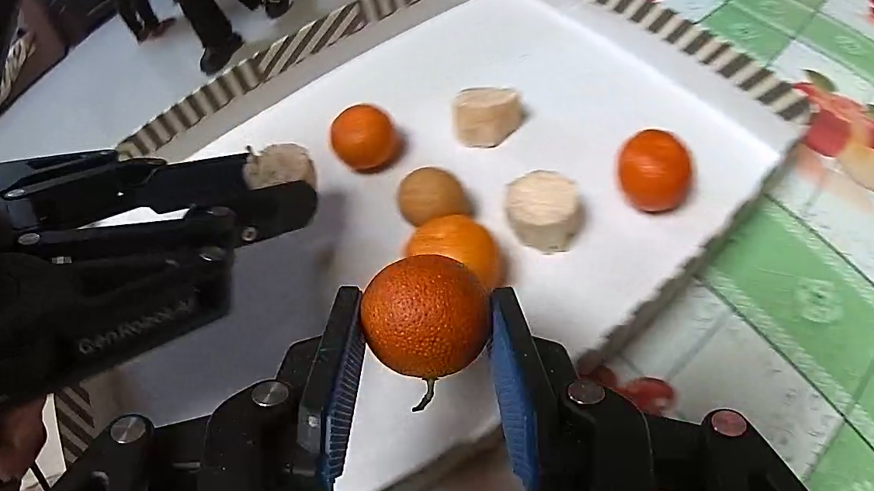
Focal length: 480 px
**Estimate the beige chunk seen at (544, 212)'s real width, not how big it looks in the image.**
Roughly 29mm.

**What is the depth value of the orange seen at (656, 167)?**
Its depth is about 165mm.

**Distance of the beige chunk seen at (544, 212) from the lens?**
About 170mm.

